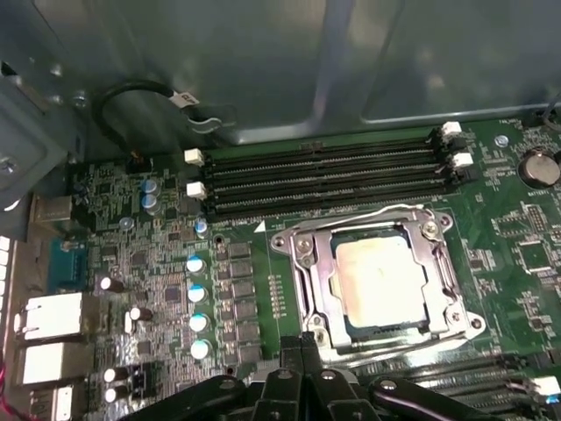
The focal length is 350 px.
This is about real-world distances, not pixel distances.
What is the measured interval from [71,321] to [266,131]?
0.138 metres

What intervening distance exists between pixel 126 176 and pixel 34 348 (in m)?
0.098

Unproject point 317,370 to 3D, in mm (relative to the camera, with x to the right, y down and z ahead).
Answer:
(13, 50, 112)

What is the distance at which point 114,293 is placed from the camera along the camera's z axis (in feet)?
0.582

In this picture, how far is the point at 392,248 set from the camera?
0.596 feet

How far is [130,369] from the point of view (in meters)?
0.158

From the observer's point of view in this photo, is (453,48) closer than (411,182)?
Yes

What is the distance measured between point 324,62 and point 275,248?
9.5cm

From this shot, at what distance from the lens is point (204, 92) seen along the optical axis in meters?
0.170

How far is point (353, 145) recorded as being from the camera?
0.684 ft

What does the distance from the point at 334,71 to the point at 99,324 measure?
166 mm

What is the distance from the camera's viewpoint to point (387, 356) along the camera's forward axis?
0.555 feet

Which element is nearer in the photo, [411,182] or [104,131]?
[104,131]

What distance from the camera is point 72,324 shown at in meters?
0.145

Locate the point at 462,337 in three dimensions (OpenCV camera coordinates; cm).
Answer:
(9.2, 6.2, 17.3)

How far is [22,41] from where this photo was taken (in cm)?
12.3

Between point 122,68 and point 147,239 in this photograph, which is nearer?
point 122,68

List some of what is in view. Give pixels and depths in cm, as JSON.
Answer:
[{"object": "thin silver lever", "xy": [380, 210], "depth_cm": 19.4}, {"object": "green board", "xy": [159, 273], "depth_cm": 18.2}, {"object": "cpu cover", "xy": [320, 290], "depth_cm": 17.5}]
